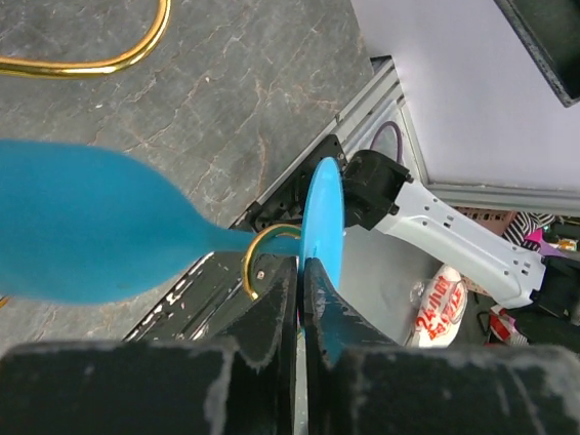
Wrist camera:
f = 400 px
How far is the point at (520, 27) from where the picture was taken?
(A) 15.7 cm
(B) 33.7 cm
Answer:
A
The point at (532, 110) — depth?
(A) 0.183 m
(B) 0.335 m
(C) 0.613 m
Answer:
C
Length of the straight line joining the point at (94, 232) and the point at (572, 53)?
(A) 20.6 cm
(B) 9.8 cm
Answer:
A
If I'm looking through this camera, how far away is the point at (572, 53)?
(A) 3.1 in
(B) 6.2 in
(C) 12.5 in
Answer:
B
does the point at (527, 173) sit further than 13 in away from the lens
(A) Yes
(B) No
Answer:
A
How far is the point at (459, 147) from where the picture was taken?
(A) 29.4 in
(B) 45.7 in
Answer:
A
